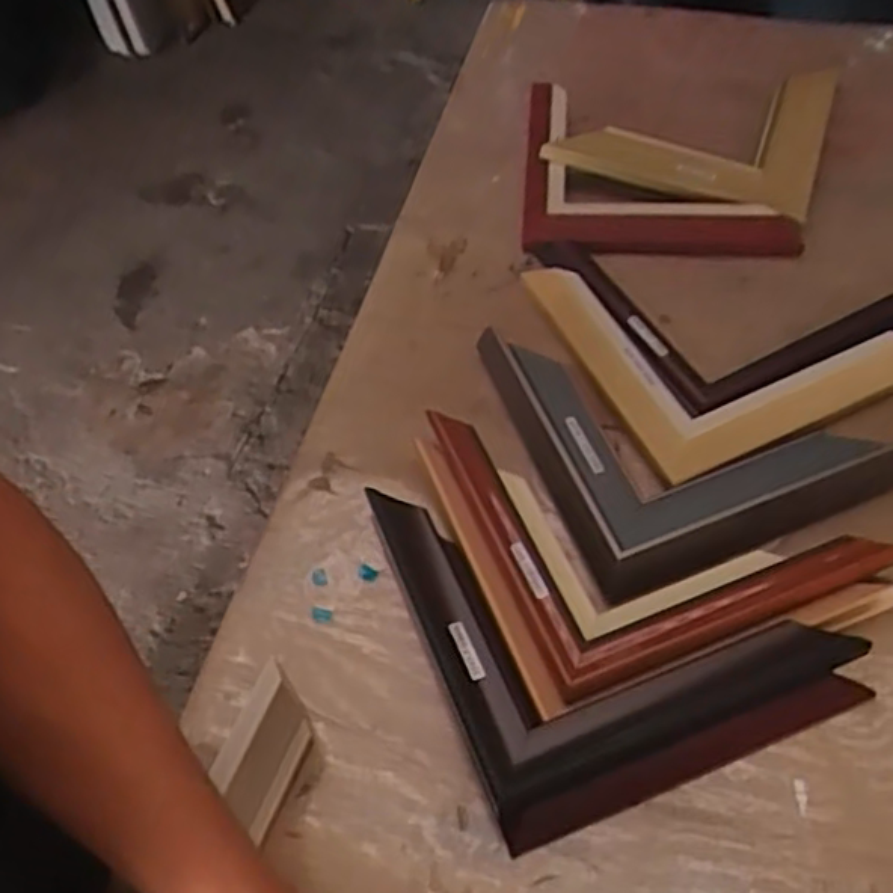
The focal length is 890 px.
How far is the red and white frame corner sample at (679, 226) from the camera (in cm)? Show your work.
Edges: (521, 220), (801, 229)
Actual span ≈ 21.5 cm
Span in pixels = √((801 - 521)² + (229 - 220)²) = 280 px
Depth = focal length × actual span / span in pixels = 890 × 21.5 / 280 = 68.3 cm
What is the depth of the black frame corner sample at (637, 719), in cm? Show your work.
Edges: (487, 803), (871, 644)
Actual span ≈ 22.5 cm
Span in pixels = √((871 - 487)² + (803 - 644)²) = 416 px
Depth = focal length × actual span / span in pixels = 890 × 22.5 / 416 = 48.1 cm
